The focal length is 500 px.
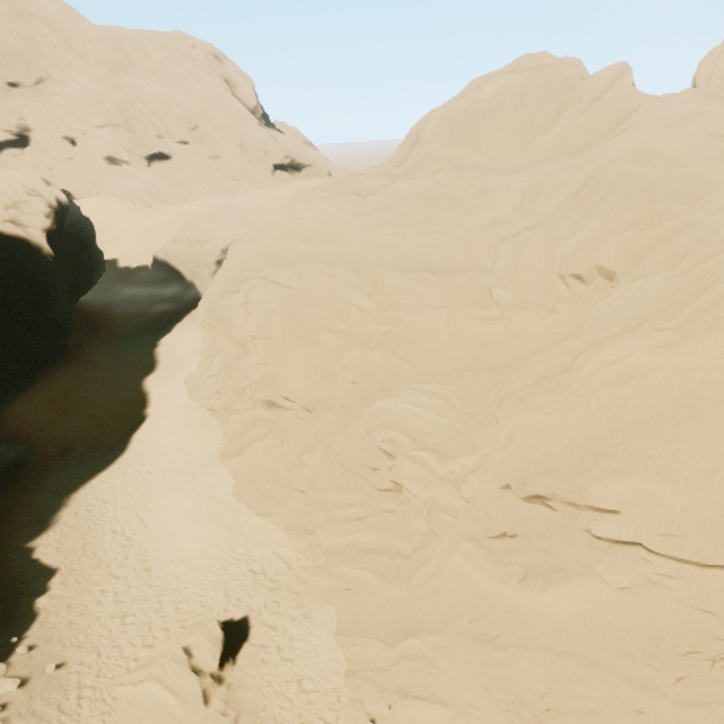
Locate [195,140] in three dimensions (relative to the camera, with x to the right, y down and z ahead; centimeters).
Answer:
(-2018, -2718, 6804)

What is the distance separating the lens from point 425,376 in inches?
682

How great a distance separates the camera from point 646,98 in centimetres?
1654

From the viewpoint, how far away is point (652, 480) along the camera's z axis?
32.5 feet

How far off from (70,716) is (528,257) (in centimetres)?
1958

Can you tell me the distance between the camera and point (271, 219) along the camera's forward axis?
21954 millimetres

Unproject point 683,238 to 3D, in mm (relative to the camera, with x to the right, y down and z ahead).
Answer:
(8218, -3124, 12298)

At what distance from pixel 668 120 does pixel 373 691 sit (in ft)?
64.1

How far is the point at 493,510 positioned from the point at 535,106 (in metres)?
15.7

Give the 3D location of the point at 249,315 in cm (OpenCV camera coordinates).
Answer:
(-434, -174, 2084)

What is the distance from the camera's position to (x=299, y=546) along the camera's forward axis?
19.6m

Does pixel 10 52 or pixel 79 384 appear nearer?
pixel 79 384

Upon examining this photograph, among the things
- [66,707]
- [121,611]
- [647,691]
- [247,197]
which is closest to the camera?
[647,691]

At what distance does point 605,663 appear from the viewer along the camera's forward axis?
11226 mm

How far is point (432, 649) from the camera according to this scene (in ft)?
43.3

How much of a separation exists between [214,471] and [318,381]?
8.16 meters

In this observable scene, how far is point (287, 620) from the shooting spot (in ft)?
54.8

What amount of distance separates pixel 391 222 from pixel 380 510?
1110 cm

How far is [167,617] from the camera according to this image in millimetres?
17854

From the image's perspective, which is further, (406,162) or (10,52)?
(10,52)

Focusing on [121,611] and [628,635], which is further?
[121,611]

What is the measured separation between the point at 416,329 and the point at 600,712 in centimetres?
1236

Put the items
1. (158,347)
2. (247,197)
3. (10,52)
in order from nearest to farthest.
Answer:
(158,347) → (247,197) → (10,52)
